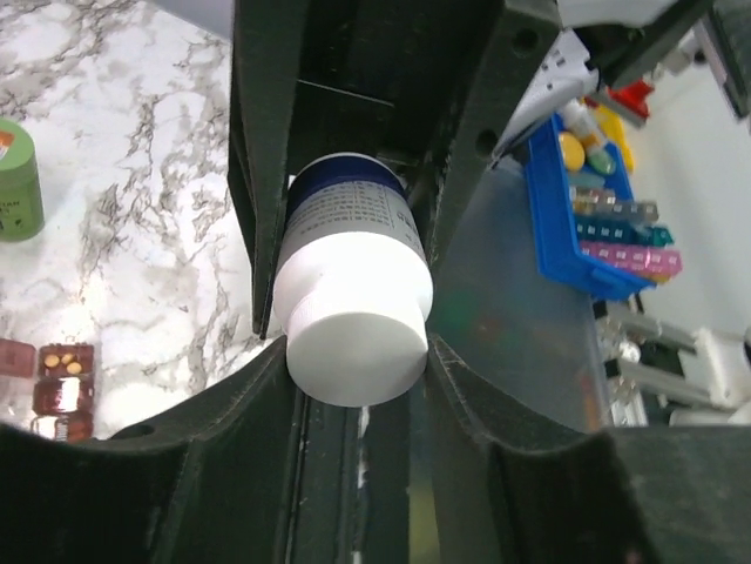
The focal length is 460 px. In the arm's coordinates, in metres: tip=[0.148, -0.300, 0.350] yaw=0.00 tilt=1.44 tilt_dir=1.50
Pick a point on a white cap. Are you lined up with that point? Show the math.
White cap: at (356, 335)
Where the gripper would land if it went straight down: (359, 345)
Error right in the image: about -0.013 m
Error up in the image: about -0.010 m, ignoring height (the point only appears above the landing spot because of the viewpoint)
Image right, in the arm's axes = (cos(yaw), sin(yaw)) = (cos(0.00), sin(0.00)) = (1.000, 0.000)
Image up, in the arm's axes = (-sin(yaw), cos(yaw)) = (0.000, 1.000)
Move = error right * image right + error up * image up = -0.013 * (1.000, 0.000) + (-0.010) * (0.000, 1.000) = (-0.013, -0.010) m
Target = tip + move = (0.148, -0.300) + (-0.013, -0.010) = (0.135, -0.310) m
Length of the move = sqrt((-0.013)^2 + (-0.010)^2) = 0.016 m
Lined up (within 0.02 m)? 0.016 < 0.02, so yes
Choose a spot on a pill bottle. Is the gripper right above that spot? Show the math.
Pill bottle: at (353, 287)
Where the gripper would land if it went straight down: (359, 345)
Error right in the image: about -0.017 m
Error up in the image: about -0.001 m
Image right, in the arm's axes = (cos(yaw), sin(yaw)) = (cos(0.00), sin(0.00)) = (1.000, 0.000)
Image up, in the arm's axes = (-sin(yaw), cos(yaw)) = (0.000, 1.000)
Move = error right * image right + error up * image up = -0.017 * (1.000, 0.000) + (-0.001) * (0.000, 1.000) = (-0.017, -0.001) m
Target = tip + move = (0.148, -0.300) + (-0.017, -0.001) = (0.131, -0.301) m
Length of the move = sqrt((-0.017)^2 + (-0.001)^2) = 0.017 m
Lined up (within 0.02 m)? 0.017 < 0.02, so yes
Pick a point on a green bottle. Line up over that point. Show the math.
Green bottle: at (21, 214)
Where the gripper would land if it went straight down: (359, 345)
Error right in the image: about -0.186 m
Error up in the image: about 0.191 m
Image right, in the arm's axes = (cos(yaw), sin(yaw)) = (cos(0.00), sin(0.00)) = (1.000, 0.000)
Image up, in the arm's axes = (-sin(yaw), cos(yaw)) = (0.000, 1.000)
Move = error right * image right + error up * image up = -0.186 * (1.000, 0.000) + 0.191 * (0.000, 1.000) = (-0.186, 0.191) m
Target = tip + move = (0.148, -0.300) + (-0.186, 0.191) = (-0.038, -0.109) m
Length of the move = sqrt((-0.186)^2 + 0.191^2) = 0.267 m
Lined up already (within 0.02 m)? 0.267 >= 0.02, so no
